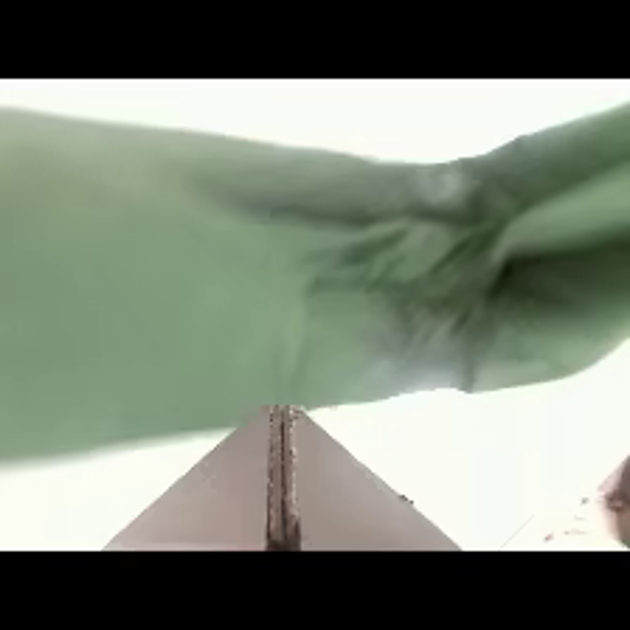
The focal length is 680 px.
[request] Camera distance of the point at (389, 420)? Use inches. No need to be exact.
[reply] 17 in
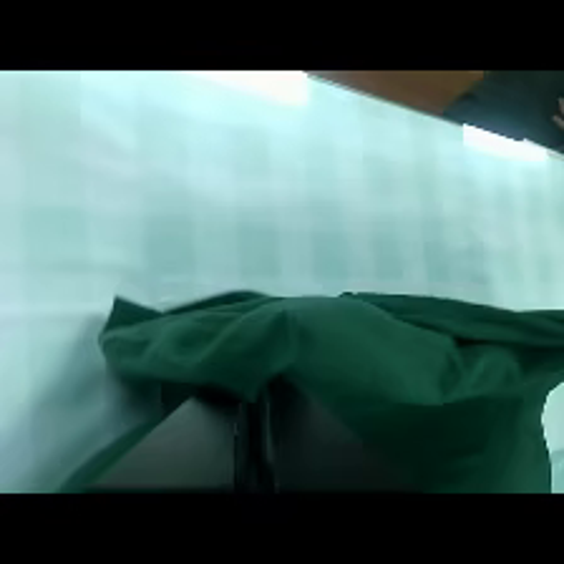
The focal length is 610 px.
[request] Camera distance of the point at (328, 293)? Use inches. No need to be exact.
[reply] 19 in
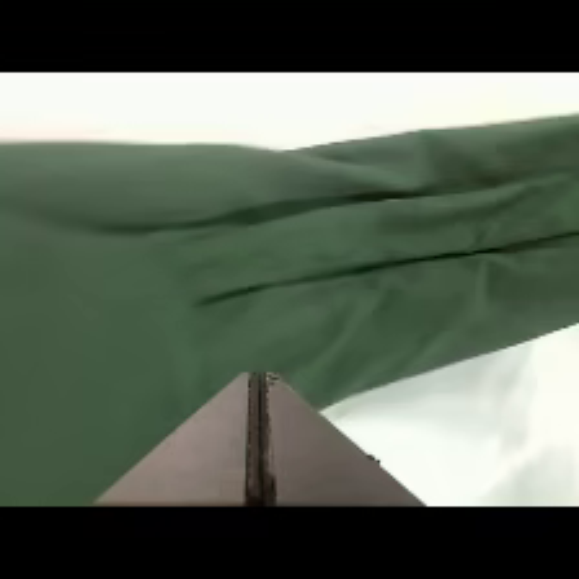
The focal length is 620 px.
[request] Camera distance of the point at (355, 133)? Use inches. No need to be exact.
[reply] 16 in
